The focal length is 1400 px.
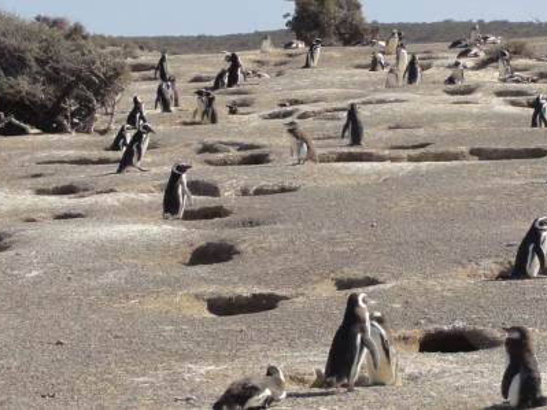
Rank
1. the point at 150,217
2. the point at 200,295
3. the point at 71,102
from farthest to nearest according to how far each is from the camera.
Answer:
the point at 71,102 → the point at 150,217 → the point at 200,295

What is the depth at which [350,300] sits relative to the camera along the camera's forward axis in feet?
30.2

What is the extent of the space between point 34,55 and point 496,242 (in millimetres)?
17501

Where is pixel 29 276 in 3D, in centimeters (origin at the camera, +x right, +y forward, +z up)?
(-234, 1352, -68)

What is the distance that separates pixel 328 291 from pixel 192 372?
295cm

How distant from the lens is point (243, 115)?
28.1 m

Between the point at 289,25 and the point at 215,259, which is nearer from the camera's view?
the point at 215,259

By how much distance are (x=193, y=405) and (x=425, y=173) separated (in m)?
11.0

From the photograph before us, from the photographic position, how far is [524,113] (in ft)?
85.6

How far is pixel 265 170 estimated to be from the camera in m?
20.2

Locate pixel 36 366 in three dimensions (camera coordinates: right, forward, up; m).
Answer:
(-1.69, 10.04, -1.15)

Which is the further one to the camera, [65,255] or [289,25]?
[289,25]

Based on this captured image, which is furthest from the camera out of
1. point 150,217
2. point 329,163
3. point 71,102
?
point 71,102

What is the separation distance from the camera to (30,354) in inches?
411

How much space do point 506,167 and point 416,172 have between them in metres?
1.28

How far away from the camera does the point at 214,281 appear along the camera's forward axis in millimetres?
12920

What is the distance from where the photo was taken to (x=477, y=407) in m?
8.09

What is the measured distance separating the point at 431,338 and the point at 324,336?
0.87 metres

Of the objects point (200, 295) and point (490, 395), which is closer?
point (490, 395)

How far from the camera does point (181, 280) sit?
1299 centimetres

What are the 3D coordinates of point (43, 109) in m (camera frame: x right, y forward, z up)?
(-4.68, 28.64, 1.95)

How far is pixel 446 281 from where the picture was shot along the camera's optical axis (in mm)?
12210

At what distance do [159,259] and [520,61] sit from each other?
23926 mm
